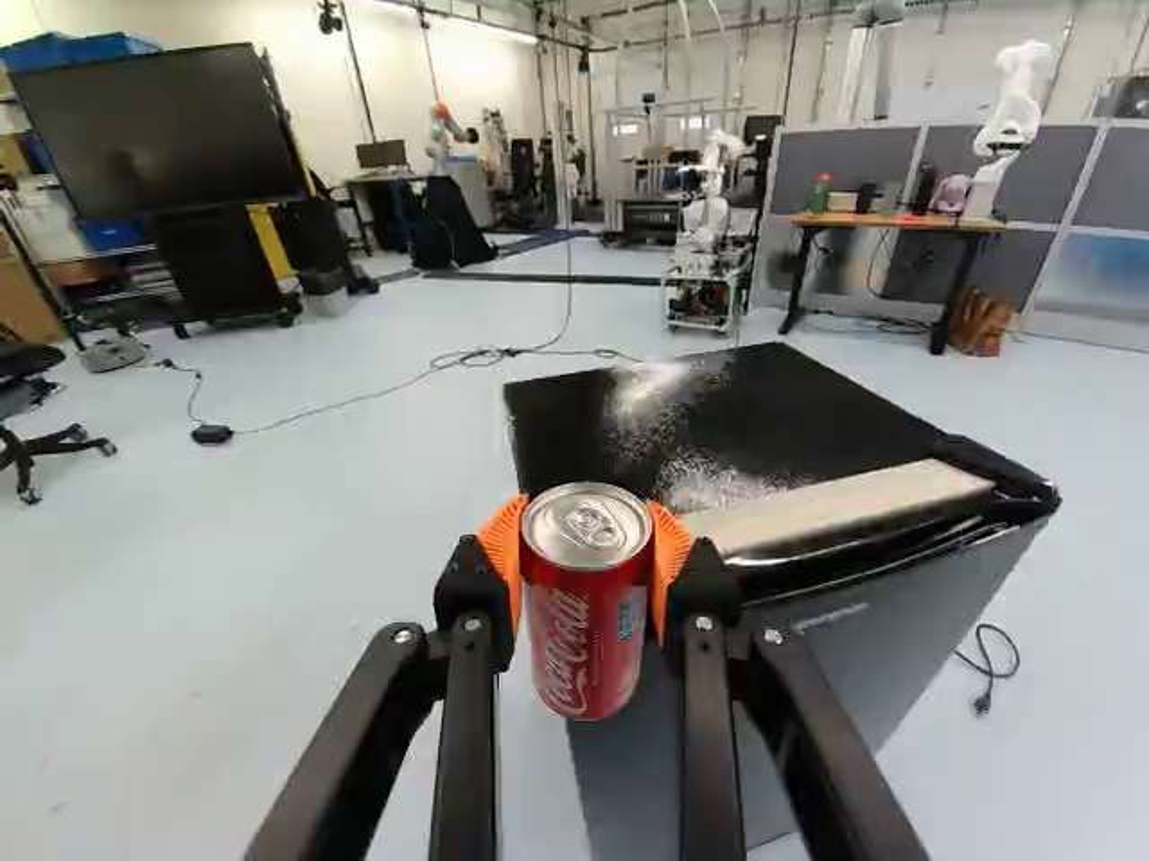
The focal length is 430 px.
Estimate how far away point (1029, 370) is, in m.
2.394
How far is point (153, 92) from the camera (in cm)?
254.3
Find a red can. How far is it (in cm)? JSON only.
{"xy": [587, 530], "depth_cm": 17.1}
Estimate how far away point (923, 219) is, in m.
2.462
